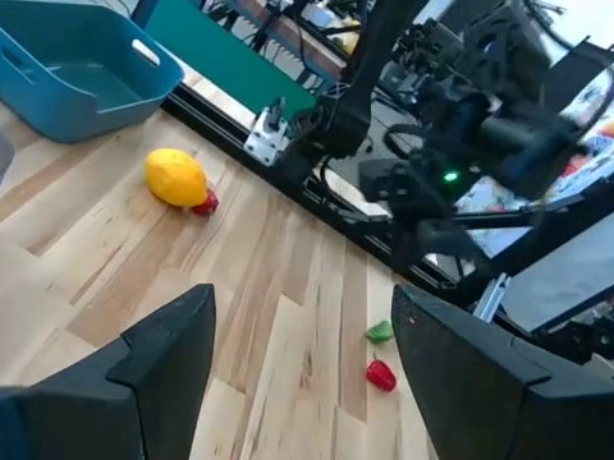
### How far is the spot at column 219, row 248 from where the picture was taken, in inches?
I'd estimate 18.6 in.

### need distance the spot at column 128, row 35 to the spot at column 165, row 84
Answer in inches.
Roughly 3.4 in.

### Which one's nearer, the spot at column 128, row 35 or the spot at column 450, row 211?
The nearer one is the spot at column 450, row 211.

